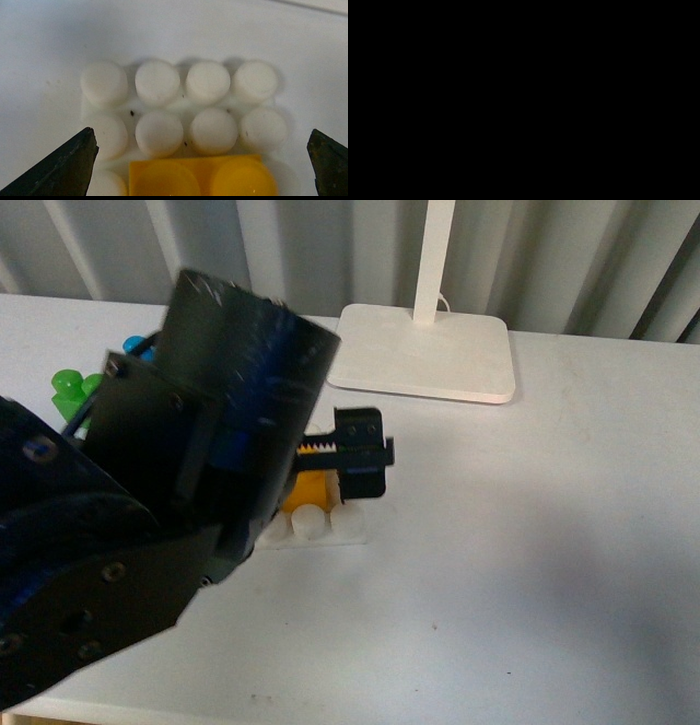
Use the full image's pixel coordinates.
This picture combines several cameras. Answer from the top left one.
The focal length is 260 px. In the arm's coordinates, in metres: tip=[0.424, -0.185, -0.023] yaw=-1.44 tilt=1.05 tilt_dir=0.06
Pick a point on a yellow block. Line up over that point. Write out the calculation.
Yellow block: at (198, 193)
Spot straight below the gripper: (181, 165)
Offset right in the image ≈ -0.001 m
Offset up in the image ≈ -0.020 m
Image right, in the arm's axes = (cos(yaw), sin(yaw)) = (cos(-1.44), sin(-1.44)) = (0.130, -0.991)
Image up, in the arm's axes = (-sin(yaw), cos(yaw)) = (0.991, 0.130)
Move = offset right * image right + offset up * image up = -0.001 * (0.130, -0.991) + (-0.020) * (0.991, 0.130) = (-0.020, -0.002) m
Goal = tip + move = (0.424, -0.185) + (-0.020, -0.002) = (0.404, -0.187) m
Length of the move = sqrt((-0.020)^2 + (-0.002)^2) = 0.02010 m
Already lined up (within 0.02 m)? 0.02010 >= 0.02, so no
